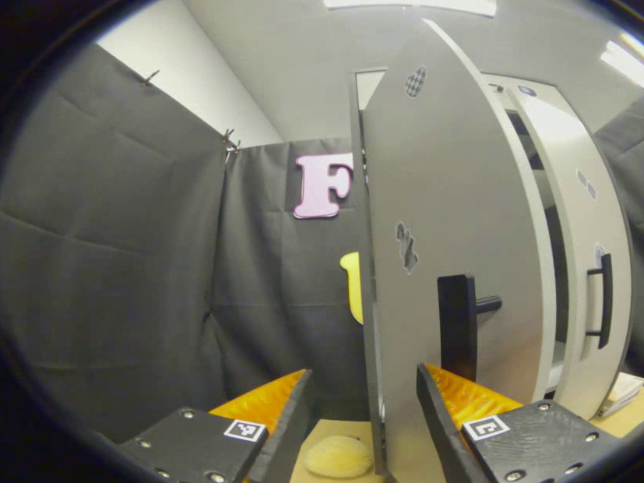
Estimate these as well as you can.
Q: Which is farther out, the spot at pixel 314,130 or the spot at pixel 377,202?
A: The spot at pixel 314,130
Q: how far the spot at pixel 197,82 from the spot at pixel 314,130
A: About 173.8 centimetres
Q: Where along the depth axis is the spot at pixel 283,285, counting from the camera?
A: About 93.2 centimetres
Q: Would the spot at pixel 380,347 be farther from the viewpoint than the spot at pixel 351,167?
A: No
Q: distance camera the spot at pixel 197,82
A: About 134.4 centimetres
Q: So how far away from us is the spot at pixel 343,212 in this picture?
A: About 100.8 centimetres
